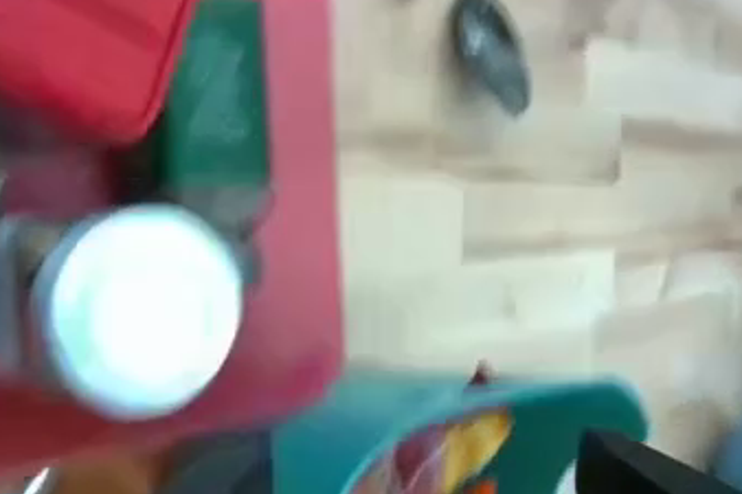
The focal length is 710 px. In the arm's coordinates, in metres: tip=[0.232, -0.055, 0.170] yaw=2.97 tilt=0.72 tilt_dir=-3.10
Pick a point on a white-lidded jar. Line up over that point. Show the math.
White-lidded jar: pixel (141, 310)
Going straight down, the gripper lands at: (190, 362)
Offset right in the picture ≈ -0.011 m
Offset up in the picture ≈ 0.014 m
Picture right, in the arm's axes = (cos(yaw), sin(yaw)) = (cos(2.97), sin(2.97)) = (-0.985, 0.171)
Picture up, in the arm's axes = (-sin(yaw), cos(yaw)) = (-0.171, -0.985)
Move = offset right × picture right + offset up × picture up = -0.011 × (-0.985, 0.171) + 0.014 × (-0.171, -0.985) = (0.008, -0.016) m
New position = tip + move = (0.232, -0.055) + (0.008, -0.016) = (0.240, -0.071) m
Length of the move = √(0.008² + (-0.016)²) = 0.018 m
Lined up before moving (within 0.02 m)? 0.018 < 0.02, so yes
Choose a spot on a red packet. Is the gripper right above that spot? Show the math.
Red packet: pixel (73, 20)
Going straight down, the gripper lands at: (190, 362)
Offset right in the picture ≈ -0.012 m
Offset up in the picture ≈ 0.080 m
Picture right, in the arm's axes = (cos(yaw), sin(yaw)) = (cos(2.97), sin(2.97)) = (-0.985, 0.171)
Picture up, in the arm's axes = (-sin(yaw), cos(yaw)) = (-0.171, -0.985)
Move = offset right × picture right + offset up × picture up = -0.012 × (-0.985, 0.171) + 0.080 × (-0.171, -0.985) = (-0.002, -0.081) m
New position = tip + move = (0.232, -0.055) + (-0.002, -0.081) = (0.230, -0.136) m
Length of the move = √((-0.002)² + (-0.081)²) = 0.081 m
Lined up (within 0.02 m)? 0.081 ≥ 0.02, so no
